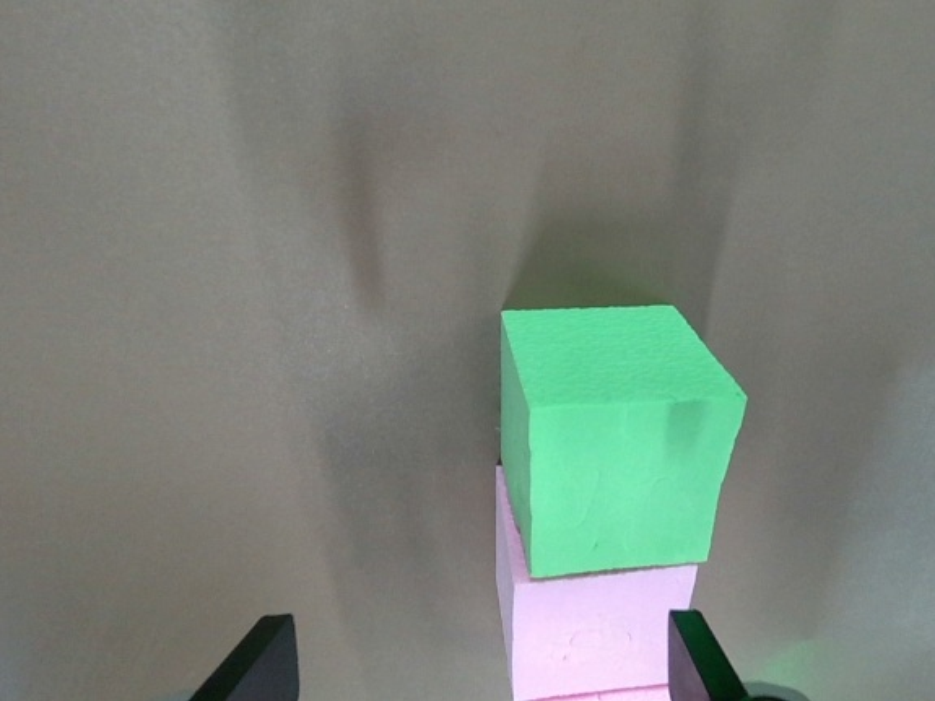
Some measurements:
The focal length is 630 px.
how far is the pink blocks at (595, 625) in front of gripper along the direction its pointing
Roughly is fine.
approximately 3 centimetres
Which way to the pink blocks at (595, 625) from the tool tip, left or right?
right
